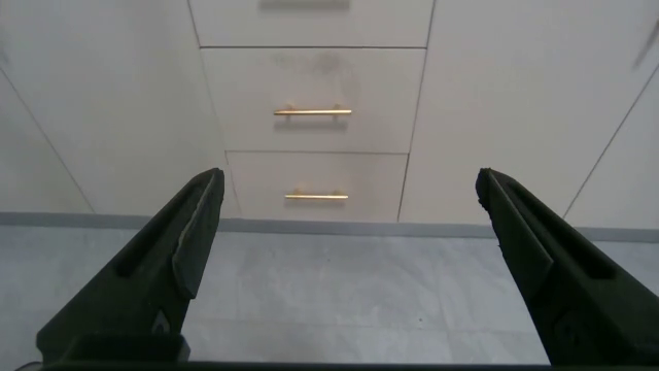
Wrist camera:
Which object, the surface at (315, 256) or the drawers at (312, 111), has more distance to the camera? surface at (315, 256)
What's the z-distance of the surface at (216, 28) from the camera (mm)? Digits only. 535
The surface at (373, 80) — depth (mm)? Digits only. 587
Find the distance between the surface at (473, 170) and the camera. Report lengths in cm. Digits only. 72.1
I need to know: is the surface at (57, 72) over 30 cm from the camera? Yes
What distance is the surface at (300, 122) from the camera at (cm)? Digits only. 64.6
